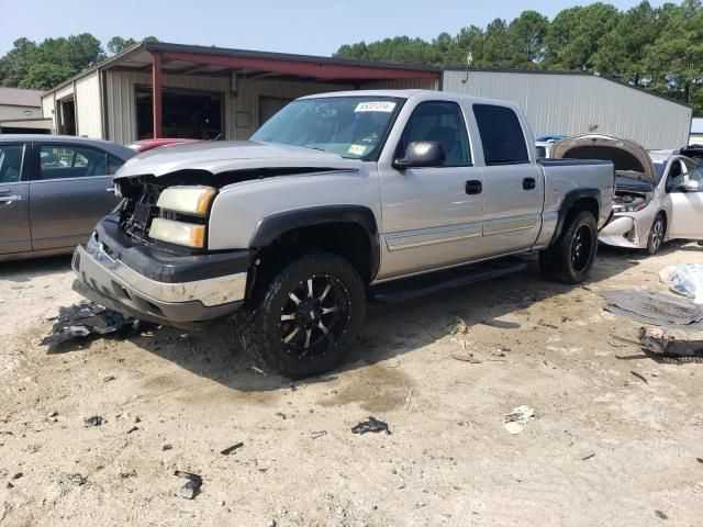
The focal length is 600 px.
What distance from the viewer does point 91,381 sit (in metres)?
3.97

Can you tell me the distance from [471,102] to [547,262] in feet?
7.88

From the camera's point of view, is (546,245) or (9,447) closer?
(9,447)

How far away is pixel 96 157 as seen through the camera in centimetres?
694

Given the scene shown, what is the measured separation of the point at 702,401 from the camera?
399 cm

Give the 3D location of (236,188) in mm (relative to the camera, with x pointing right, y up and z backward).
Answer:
(-671, 440, -3516)

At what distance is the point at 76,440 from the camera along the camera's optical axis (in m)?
3.24

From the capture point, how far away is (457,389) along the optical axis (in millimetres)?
4043

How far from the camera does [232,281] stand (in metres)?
3.49

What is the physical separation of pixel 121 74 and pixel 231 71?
285 centimetres

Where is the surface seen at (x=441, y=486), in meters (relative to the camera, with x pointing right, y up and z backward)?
(0.43, -1.08, -2.92)

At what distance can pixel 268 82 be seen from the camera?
18.2 m

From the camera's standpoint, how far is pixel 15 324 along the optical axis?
5031mm

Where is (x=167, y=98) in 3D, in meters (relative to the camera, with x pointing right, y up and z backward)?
(-5.48, 4.92, -17.92)

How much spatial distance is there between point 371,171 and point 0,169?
4.49 m

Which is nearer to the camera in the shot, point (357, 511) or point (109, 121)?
point (357, 511)

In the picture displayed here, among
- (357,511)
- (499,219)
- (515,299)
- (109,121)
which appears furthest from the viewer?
(109,121)

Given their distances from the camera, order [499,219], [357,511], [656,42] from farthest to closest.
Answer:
[656,42], [499,219], [357,511]

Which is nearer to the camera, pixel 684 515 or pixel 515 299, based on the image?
pixel 684 515

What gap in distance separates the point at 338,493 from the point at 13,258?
17.2ft

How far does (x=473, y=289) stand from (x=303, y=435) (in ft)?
12.1

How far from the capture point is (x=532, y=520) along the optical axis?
8.75 ft

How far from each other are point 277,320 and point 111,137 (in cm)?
1372
